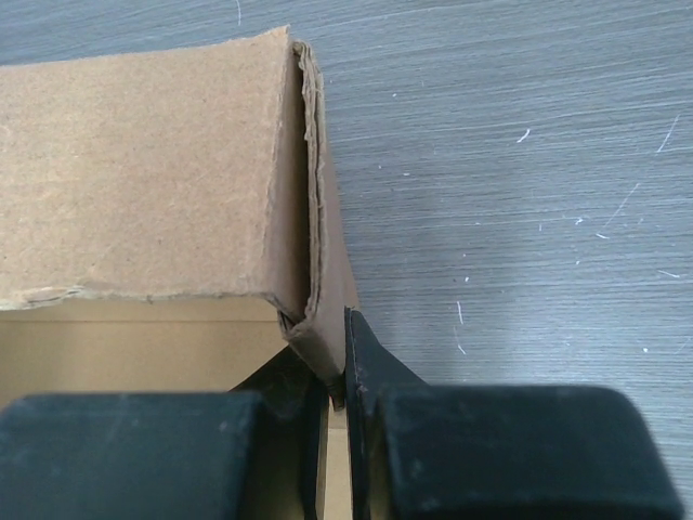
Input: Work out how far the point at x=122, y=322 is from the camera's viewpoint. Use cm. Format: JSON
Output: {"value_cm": 26.5}
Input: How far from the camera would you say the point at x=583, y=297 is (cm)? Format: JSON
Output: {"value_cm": 29.2}
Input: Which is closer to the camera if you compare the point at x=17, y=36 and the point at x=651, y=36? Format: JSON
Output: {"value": "point at x=651, y=36"}
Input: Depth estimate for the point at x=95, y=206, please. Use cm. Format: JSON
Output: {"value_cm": 6.9}
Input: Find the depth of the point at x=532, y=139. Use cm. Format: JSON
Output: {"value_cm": 30.6}
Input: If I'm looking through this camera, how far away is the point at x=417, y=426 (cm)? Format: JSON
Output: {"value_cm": 3.3}
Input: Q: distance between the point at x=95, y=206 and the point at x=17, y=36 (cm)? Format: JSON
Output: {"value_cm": 49.7}
